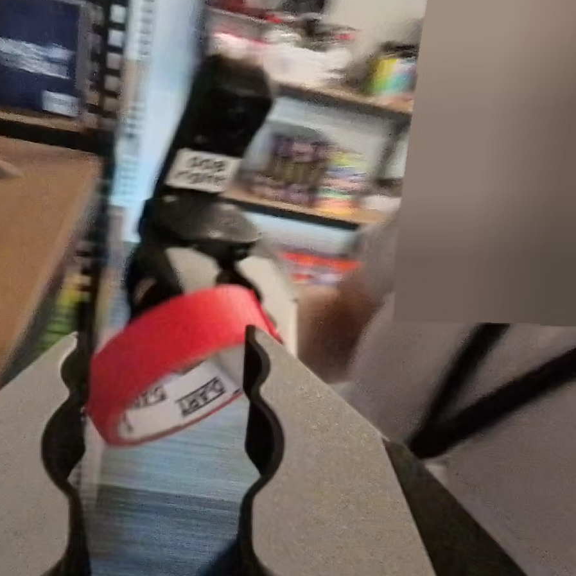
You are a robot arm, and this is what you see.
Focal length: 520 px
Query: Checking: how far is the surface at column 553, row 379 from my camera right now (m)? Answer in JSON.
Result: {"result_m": 0.301}
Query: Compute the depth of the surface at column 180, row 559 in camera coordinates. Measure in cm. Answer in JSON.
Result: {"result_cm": 143.8}
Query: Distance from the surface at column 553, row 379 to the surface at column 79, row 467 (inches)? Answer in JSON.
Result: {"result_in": 48.2}
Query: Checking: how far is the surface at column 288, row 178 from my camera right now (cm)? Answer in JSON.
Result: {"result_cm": 275.4}
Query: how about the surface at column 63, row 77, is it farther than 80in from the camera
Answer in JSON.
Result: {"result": false}
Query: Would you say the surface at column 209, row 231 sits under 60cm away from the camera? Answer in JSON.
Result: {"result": true}
